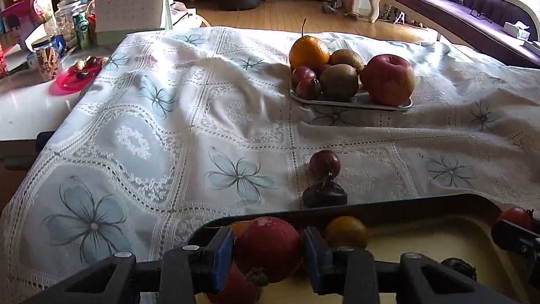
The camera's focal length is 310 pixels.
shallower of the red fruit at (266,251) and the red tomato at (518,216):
The red fruit.
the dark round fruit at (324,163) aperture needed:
4 centimetres.
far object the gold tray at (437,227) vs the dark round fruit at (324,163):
The dark round fruit.
